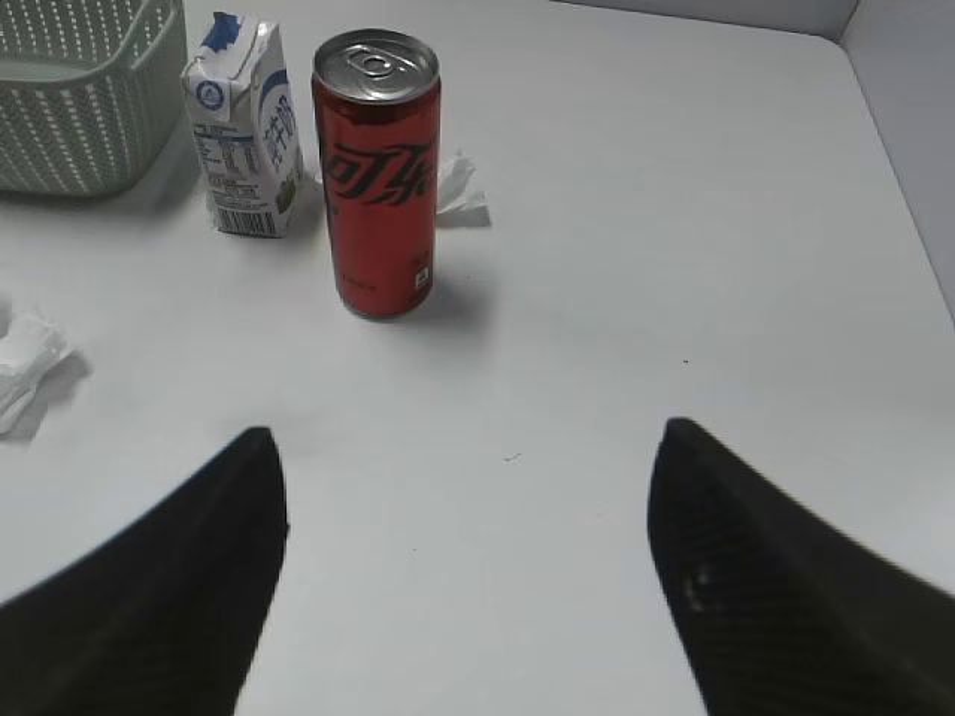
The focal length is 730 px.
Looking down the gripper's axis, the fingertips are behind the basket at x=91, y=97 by 295 mm.
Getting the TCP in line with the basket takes 188 mm left and 26 mm up.
